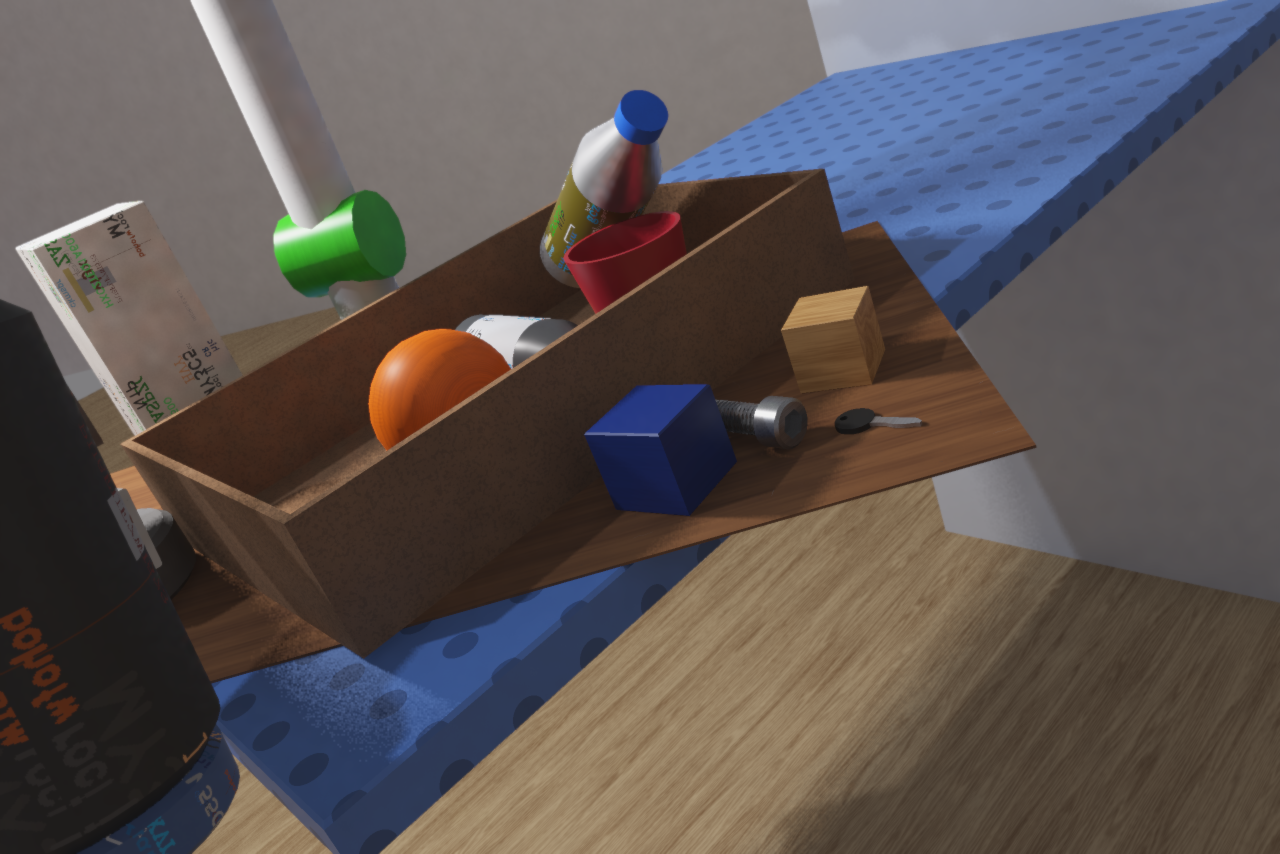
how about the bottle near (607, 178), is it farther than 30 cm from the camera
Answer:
yes
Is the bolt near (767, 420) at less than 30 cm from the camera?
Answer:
no
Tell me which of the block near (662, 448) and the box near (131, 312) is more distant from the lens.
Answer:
the box
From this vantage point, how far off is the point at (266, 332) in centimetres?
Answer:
441.0 cm
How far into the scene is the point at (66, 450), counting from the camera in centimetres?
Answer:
20.8 cm
